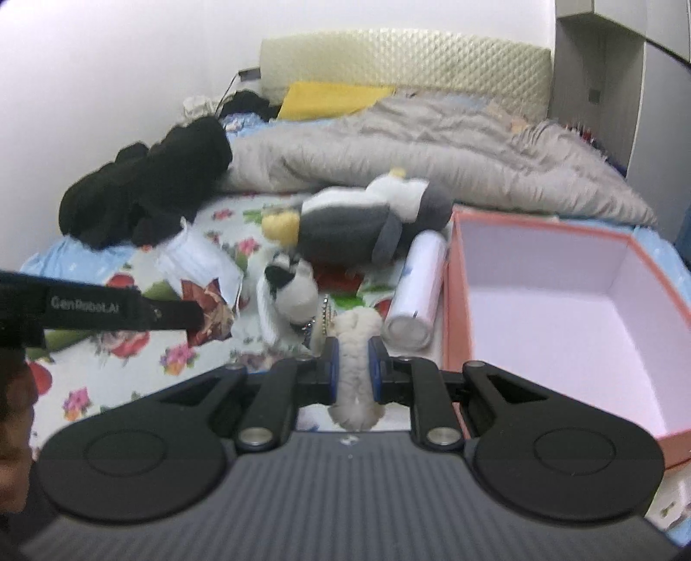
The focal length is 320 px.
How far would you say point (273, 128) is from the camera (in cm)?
134.3

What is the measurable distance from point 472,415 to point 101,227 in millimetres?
829

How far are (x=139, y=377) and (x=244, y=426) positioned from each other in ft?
1.26

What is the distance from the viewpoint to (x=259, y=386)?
9.1 centimetres

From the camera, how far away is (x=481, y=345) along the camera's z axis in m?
0.38

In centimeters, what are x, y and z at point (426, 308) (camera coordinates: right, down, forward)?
(9.5, 3.2, 36.6)

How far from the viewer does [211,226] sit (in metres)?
0.66

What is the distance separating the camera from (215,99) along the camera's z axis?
1691mm

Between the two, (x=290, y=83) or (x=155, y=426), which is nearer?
(x=155, y=426)

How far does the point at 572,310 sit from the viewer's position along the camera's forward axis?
400 millimetres

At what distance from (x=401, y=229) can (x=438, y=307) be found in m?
0.14

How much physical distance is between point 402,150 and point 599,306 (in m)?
0.54

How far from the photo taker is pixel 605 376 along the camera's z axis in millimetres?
299

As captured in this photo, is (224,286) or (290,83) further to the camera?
(290,83)

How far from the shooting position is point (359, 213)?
444 millimetres

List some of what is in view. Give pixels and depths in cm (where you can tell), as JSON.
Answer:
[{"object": "red pouch", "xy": [210, 302]}, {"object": "grey-and-white penguin plush", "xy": [367, 216], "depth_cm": 45.1}, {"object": "small panda plush", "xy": [294, 290], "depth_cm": 37.0}, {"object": "open pink box", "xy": [454, 302]}, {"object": "white fluffy toy", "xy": [355, 328], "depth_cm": 16.0}]

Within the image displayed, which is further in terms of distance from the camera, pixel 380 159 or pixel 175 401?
pixel 380 159

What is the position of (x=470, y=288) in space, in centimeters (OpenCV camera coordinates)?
(19.1, 1.3, 46.5)
